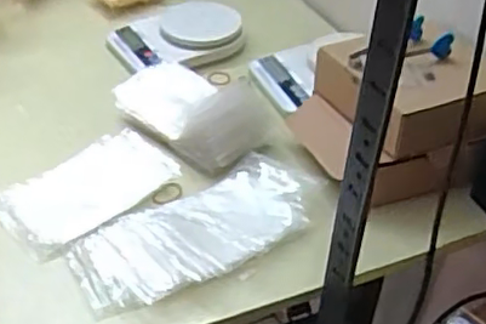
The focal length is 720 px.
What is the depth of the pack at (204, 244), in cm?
74.2
